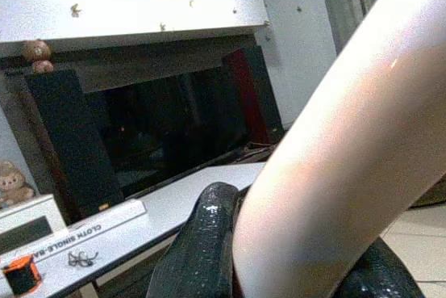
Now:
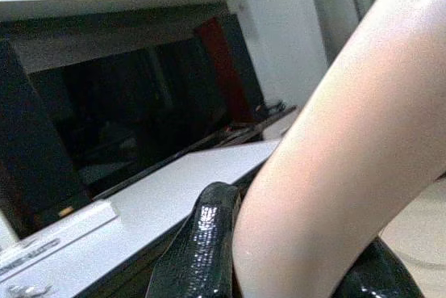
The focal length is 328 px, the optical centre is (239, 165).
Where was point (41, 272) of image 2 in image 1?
[87, 248]
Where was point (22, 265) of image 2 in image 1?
[74, 241]
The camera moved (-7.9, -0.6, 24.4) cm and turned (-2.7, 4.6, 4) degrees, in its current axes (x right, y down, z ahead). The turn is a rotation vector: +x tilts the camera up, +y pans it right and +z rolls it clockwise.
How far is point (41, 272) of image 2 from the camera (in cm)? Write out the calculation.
In image 1: (87, 248)
Lens distortion: small
Corrected for the turn = (87, 248) rotated by (2.7, -4.6, -4) degrees = (62, 246)
Disparity in y = 246 − 272 = -26 px
Pixels from centre = 246 − 165 = 81 px
Depth = (focal length × move down − pixels from centre × move ahead) / disparity = (328 × (-0.6) − 81 × 24.4) / (-26) = (-196.8 − 1976.4) / (-26) = -2173.2 / (-26) = 83.6 cm
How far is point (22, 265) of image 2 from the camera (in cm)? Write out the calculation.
In image 1: (74, 241)
Lens distortion: small
Corrected for the turn = (74, 241) rotated by (2.7, -4.6, -4) degrees = (47, 240)
Disparity in x = 47 − 22 = 25 px
Pixels from centre = 47 − 239 = -192 px
Depth = (focal length × move right − pixels from centre × move ahead) / disparity = (328 × (-7.9) − (-192) × 24.4) / 25 = (-2591.2 − (-4684.8)) / 25 = 2093.6 / 25 = 83.7 cm
